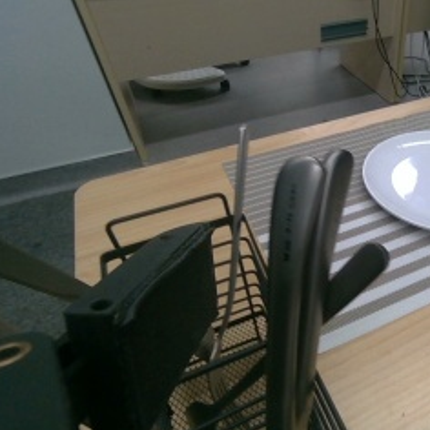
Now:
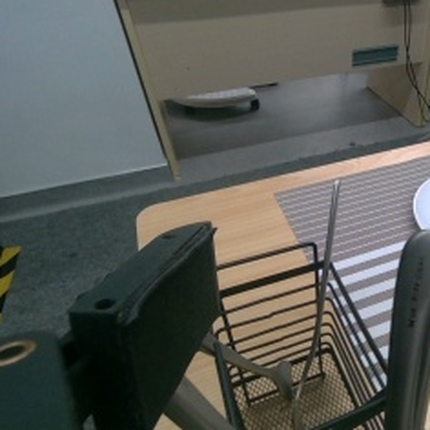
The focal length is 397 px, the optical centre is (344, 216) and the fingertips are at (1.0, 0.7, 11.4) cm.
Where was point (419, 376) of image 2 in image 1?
[302, 314]
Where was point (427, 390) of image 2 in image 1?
[315, 332]
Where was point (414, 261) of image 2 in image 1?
[286, 189]
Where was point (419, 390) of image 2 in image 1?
[304, 330]
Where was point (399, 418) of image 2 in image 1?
[284, 360]
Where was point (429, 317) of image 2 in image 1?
[307, 252]
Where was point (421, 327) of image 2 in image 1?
[299, 261]
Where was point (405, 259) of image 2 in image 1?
[278, 188]
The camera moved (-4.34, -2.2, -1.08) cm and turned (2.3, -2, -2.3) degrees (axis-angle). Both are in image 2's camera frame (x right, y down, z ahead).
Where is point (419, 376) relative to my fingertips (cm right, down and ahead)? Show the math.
In image 1: (302, 314)
Lens distortion: small
Corrected for the turn = (302, 314) rotated by (-2.3, 2, 2.3) degrees = (311, 329)
Parallax in x = 311 - 419 = -108 px
Pixels from centre = 311 - 344 = -33 px
Depth = (focal length · move right - pixels from centre · move ahead) / parallax = (397 · (-4.34) - (-33) · (-1.08)) / (-108) = (-1722.98 - 35.64) / (-108) = -1758.62 / (-108) = 16.3 cm
Right of the camera = (x - centre x) · depth / focal length = (419 - 344) · 16.3 / 397 = 3.1 cm
Down from the camera = (y - centre y) · depth / focal length = (376 - 216) · 16.3 / 397 = 6.6 cm
From the fingertips = (right, down, depth) - fingertips = (3.1, 6.6, 16.3) - (1.0, 0.7, 11.4) = (2.1, 5.9, 4.9) cm
Between the fingers? no
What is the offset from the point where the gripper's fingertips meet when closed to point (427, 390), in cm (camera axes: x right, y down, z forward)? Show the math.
In image 1: (315, 332)
Lens distortion: small
Corrected for the turn = (315, 332) rotated by (-2.3, 2, 2.3) degrees = (324, 348)
Parallax in x = 324 - 427 = -103 px
Pixels from centre = 324 - 344 = -20 px
Depth = (focal length · move right - pixels from centre · move ahead) / parallax = (397 · (-4.34) - (-20) · (-1.08)) / (-103) = (-1722.98 - 21.6) / (-103) = -1744.58 / (-103) = 16.9 cm
Right of the camera = (x - centre x) · depth / focal length = (427 - 344) · 16.9 / 397 = 3.5 cm
Down from the camera = (y - centre y) · depth / focal length = (390 - 216) · 16.9 / 397 = 7.4 cm
From the fingertips = (right, down, depth) - fingertips = (3.5, 7.4, 16.9) - (1.0, 0.7, 11.4) = (2.5, 6.7, 5.5) cm
Between the fingers? no
